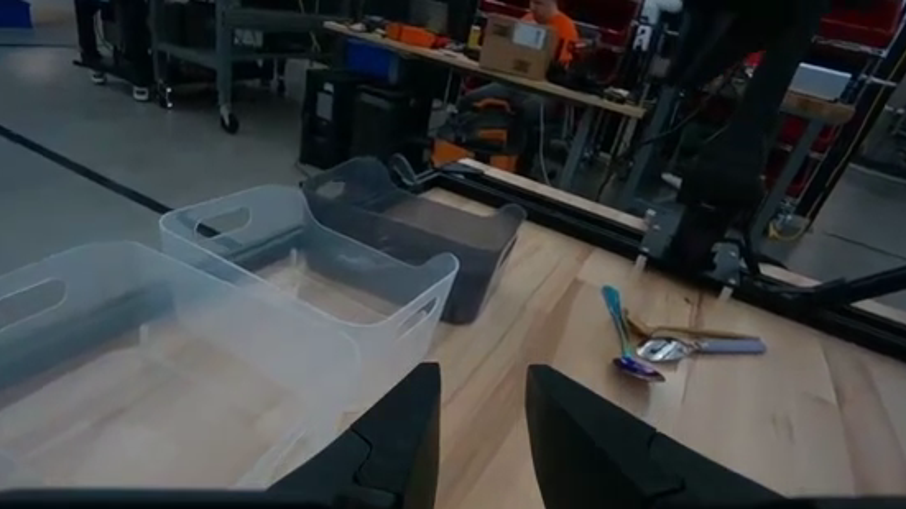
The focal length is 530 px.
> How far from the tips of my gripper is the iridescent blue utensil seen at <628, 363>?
38.8 cm
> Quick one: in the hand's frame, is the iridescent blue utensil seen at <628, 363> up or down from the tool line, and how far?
down: 15.5 cm
